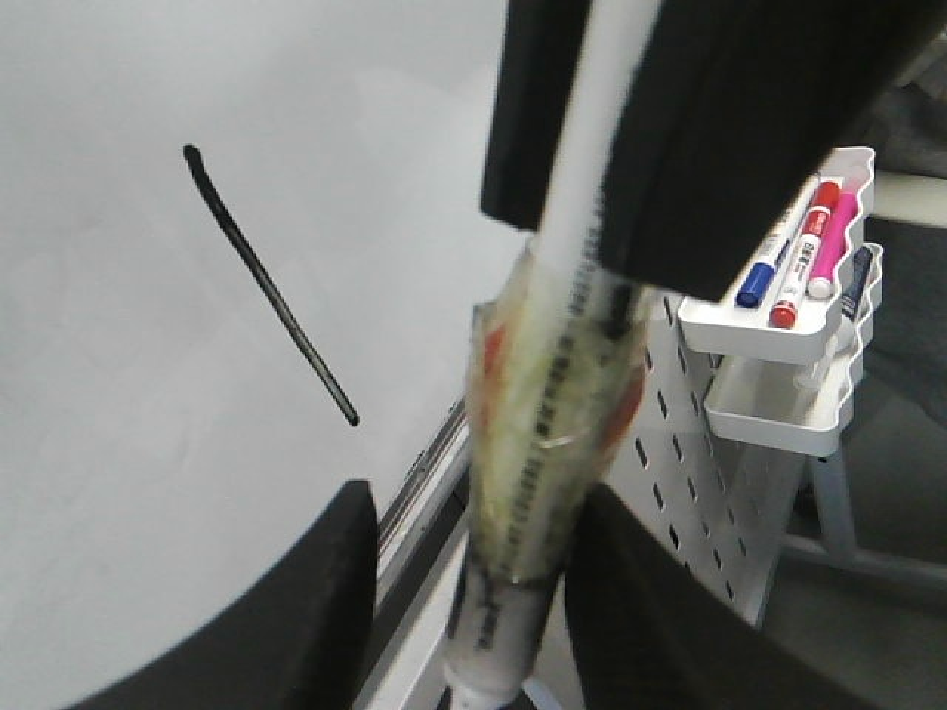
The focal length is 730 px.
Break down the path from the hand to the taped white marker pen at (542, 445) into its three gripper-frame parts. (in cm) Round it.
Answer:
right by 1 centimeter, up by 2 centimeters and back by 1 centimeter
